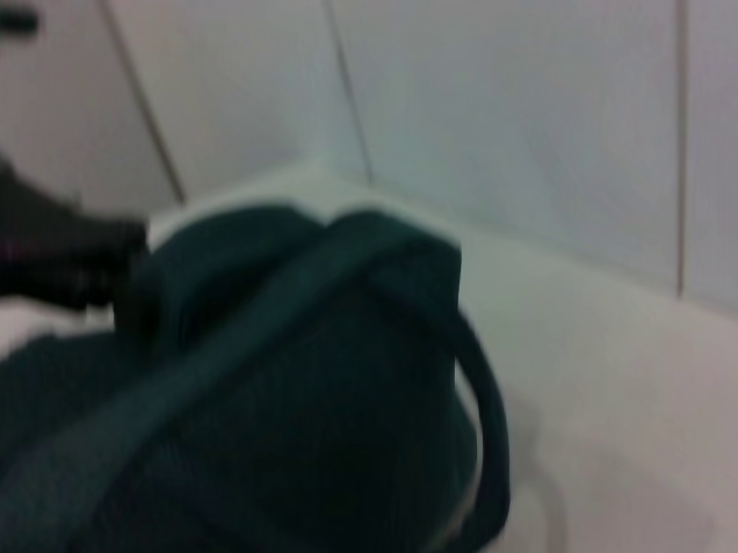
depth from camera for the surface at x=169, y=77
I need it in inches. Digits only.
47.0
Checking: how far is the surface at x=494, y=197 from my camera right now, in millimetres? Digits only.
636
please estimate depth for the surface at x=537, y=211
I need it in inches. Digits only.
23.6
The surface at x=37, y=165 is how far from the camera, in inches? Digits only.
54.8
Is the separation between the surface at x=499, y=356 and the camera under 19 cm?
Nope.
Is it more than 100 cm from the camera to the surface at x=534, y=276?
Nope.
